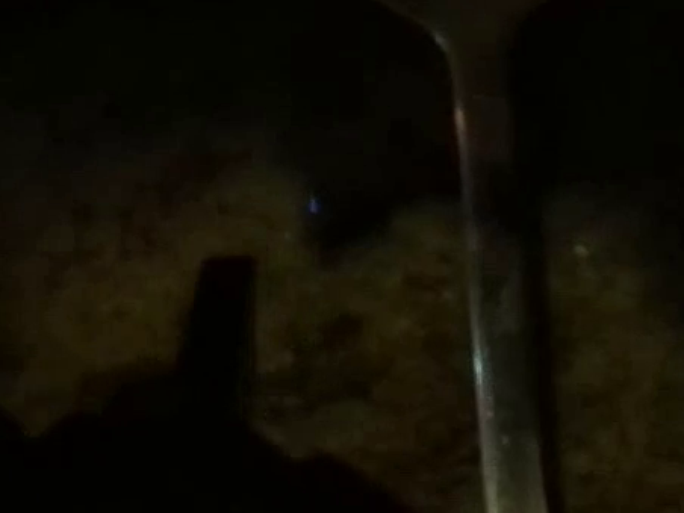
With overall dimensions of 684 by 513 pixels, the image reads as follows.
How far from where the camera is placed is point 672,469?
0.597ft

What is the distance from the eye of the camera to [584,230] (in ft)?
0.595

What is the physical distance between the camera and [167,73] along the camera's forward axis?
0.610 feet

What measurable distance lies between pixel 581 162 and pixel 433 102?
2.6cm

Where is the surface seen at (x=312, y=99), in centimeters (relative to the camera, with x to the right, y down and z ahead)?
(-0.5, -2.6, 18.4)

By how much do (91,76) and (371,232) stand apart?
0.179ft

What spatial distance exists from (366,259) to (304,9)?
0.141 feet

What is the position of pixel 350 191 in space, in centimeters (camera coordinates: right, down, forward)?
(0.1, -1.1, 18.4)

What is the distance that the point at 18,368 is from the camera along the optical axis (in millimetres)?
190

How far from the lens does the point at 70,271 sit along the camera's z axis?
188mm

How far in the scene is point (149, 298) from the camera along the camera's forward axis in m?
0.187

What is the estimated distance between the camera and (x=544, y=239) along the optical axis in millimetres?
182

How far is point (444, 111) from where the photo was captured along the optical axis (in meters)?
0.183

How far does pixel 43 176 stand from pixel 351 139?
53 mm

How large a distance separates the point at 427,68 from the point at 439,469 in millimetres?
66

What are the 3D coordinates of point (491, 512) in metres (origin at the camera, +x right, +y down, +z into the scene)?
(0.024, 0.041, 0.184)

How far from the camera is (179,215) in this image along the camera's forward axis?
0.186m
